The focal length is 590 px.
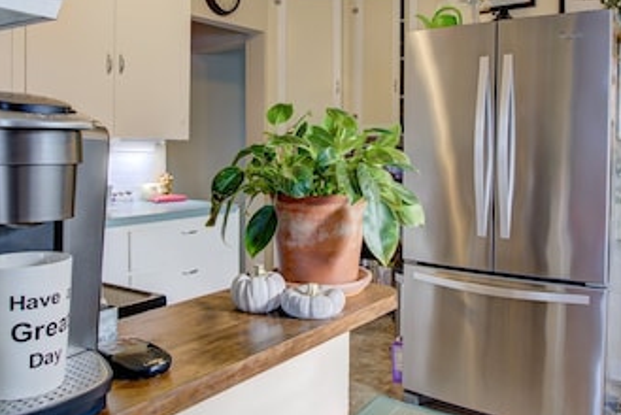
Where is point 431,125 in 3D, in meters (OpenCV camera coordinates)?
(0.57, -0.39, 2.66)

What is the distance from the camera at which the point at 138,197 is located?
3556 millimetres

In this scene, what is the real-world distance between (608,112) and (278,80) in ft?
8.23

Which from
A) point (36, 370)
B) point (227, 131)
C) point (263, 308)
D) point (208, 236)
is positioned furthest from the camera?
point (227, 131)

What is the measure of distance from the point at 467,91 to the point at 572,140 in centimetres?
51

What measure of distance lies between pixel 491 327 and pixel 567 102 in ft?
3.33

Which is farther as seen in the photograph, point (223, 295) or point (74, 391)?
point (223, 295)

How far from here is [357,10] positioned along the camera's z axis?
4.17m

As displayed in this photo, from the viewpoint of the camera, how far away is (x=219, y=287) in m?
3.45

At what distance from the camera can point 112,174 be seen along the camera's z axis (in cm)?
345

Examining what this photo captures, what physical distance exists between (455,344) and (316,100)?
2.19 meters

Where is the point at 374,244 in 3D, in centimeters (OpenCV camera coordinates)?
(12, 7, 111)

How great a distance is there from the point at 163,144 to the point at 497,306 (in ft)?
7.31

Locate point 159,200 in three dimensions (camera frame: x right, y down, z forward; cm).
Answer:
(-85, -5, 344)

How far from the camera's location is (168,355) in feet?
2.86

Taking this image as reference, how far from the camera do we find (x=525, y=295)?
2.45 metres

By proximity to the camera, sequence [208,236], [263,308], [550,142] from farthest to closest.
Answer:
[208,236] → [550,142] → [263,308]

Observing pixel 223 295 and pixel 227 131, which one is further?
pixel 227 131

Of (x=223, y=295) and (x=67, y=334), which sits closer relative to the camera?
(x=67, y=334)

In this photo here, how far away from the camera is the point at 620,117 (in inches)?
94.1

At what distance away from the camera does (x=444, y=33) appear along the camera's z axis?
257cm

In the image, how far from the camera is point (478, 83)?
2.49 meters

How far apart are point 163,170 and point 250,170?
270cm
